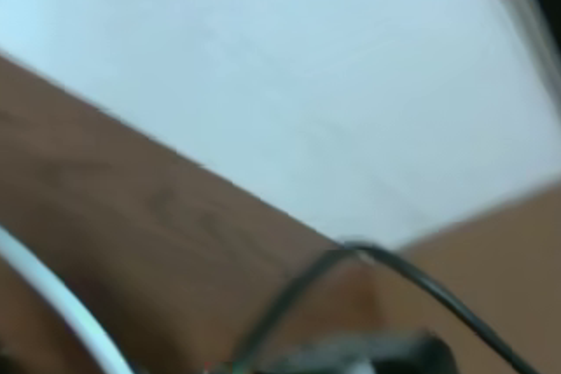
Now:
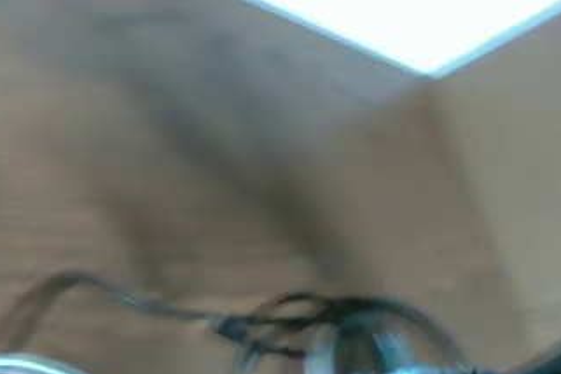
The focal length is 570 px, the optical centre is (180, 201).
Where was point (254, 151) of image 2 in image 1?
[171, 305]
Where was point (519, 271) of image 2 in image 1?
out of view
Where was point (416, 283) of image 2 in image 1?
out of view
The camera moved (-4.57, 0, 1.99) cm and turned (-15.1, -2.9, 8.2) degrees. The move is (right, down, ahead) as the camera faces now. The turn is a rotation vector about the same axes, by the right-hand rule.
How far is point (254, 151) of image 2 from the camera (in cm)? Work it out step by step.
Match in image 1: (171, 305)
Lens distortion: small
With the camera's turn undone = (171, 305) rotated by (15.1, 2.9, -8.2) degrees = (204, 152)
Parallax in x = 204 - 254 = -50 px
Pixels from centre = 204 - 180 = 24 px
Depth = (focal length * move right - pixels from centre * move ahead) / parallax = (570 * (-4.57) - 24 * 1.99) / (-50) = (-2604.9 - 47.76) / (-50) = -2652.66 / (-50) = 53.1 cm
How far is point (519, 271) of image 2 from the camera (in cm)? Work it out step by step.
Match in image 1: out of view, so can't triangulate
Depth by eye ~ 86.0 cm
